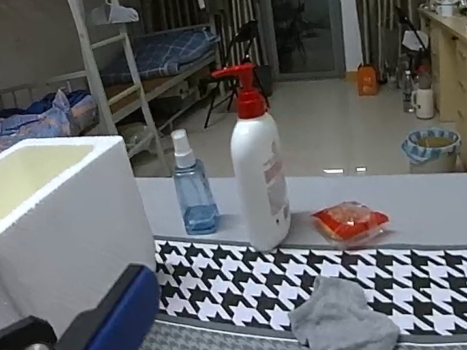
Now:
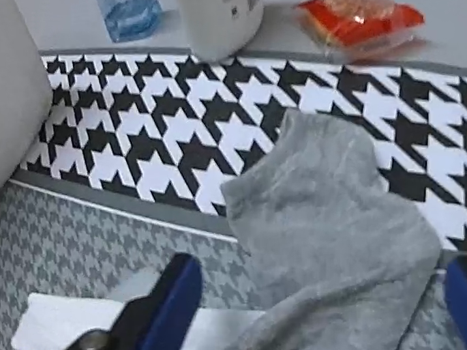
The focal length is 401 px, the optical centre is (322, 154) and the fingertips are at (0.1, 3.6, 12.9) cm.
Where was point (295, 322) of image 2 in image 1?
out of view
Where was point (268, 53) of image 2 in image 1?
[297, 246]
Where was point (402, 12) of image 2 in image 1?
[375, 216]
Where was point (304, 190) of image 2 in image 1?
[330, 314]
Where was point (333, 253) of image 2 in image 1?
[347, 337]
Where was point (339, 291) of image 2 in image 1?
[352, 345]
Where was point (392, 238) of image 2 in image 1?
[376, 330]
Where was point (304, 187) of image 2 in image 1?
[330, 312]
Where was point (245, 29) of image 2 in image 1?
[282, 231]
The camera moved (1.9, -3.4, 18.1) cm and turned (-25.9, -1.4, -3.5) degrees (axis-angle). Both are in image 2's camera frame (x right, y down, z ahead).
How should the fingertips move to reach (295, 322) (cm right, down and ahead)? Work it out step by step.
Same point in image 1: out of view, so can't triangulate
Depth ≈ 12.5 cm
Right of the camera ≈ -0.9 cm
Down from the camera ≈ 5.6 cm
Offset = (right, down, depth) − fingertips = (-0.9, 5.6, 12.5) − (0.1, 3.6, 12.9) = (-1.0, 2.0, -0.4) cm
Between the fingers? maybe
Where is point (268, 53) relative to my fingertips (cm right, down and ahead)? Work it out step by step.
Same point in image 1: (297, 246)
Lens distortion: small
Without the rotation = (297, 246) rotated by (25.9, 1.4, 3.5) degrees = (307, 60)
Parallax in x = 307 − 268 = 39 px
Pixels from centre = 307 − 322 = -15 px
Depth = (focal length × move right − pixels from centre × move ahead) ÷ parallax = (401 × 1.9 − (-15) × 18.1) ÷ 39 = (761.9 − (-271.5)) ÷ 39 = 1033.4 ÷ 39 = 26.5 cm
Right of the camera ≈ -3.7 cm
Down from the camera ≈ -6.8 cm
Offset = (right, down, depth) − fingertips = (-3.7, -6.8, 26.5) − (0.1, 3.6, 12.9) = (-3.8, -10.4, 13.6) cm
Between the fingers? no
